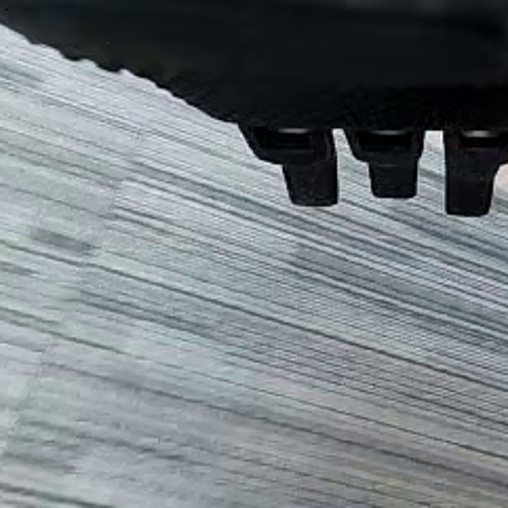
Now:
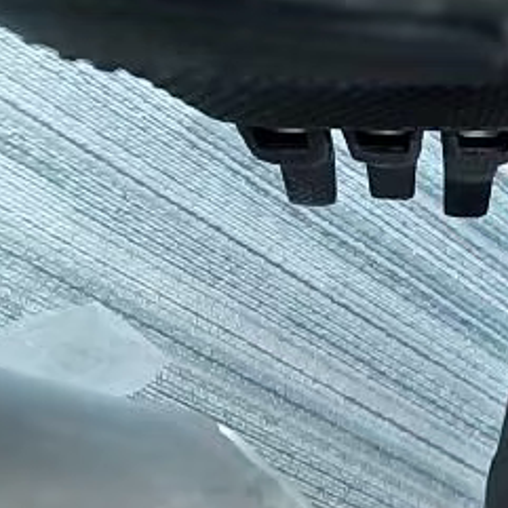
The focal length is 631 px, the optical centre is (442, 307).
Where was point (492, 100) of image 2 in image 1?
on the gripper
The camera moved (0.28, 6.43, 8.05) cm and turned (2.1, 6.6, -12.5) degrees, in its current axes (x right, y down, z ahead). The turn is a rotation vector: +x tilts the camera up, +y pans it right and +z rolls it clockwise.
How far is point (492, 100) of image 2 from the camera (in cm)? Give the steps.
Match in image 1: it moves with the camera, so can't triangulate
Depth by eye ≈ 6.7 cm
